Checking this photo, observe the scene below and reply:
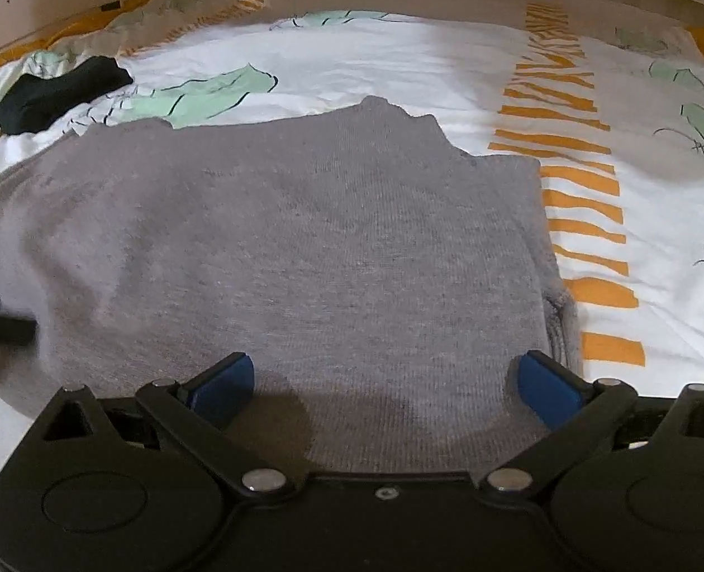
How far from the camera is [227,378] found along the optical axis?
0.11 m

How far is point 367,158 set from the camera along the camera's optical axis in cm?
22.3

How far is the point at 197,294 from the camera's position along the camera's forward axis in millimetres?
177

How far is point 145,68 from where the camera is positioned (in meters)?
0.60

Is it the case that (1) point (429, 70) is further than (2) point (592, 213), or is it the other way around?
(1) point (429, 70)

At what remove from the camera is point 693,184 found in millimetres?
227

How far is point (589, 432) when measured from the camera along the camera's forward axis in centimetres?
6.4

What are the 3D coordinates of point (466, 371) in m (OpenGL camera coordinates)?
(0.039, -0.030, -0.138)

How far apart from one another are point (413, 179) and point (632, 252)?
0.13 m

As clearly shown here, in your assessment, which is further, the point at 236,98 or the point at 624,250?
the point at 236,98

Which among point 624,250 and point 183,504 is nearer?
point 183,504

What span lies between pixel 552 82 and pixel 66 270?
18.91 inches

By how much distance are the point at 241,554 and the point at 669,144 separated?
15.83 inches

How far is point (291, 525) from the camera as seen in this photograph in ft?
0.17

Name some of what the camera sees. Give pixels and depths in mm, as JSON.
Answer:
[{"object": "patterned bedsheet", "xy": [384, 47], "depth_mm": 522}, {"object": "grey sweater", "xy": [300, 253], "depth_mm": 189}]

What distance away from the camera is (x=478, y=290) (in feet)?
0.54

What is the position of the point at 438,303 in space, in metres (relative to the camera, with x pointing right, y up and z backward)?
(0.034, -0.007, -0.162)

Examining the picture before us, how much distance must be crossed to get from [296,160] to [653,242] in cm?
20.9
